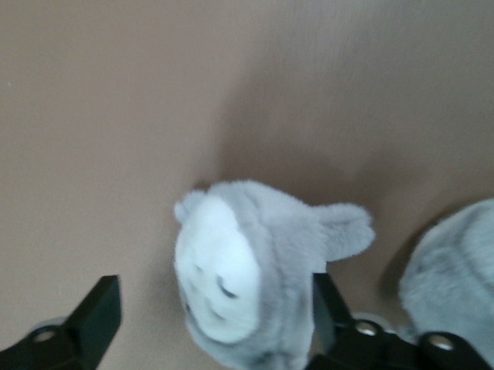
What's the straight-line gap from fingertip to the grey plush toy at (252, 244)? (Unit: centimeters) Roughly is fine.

3

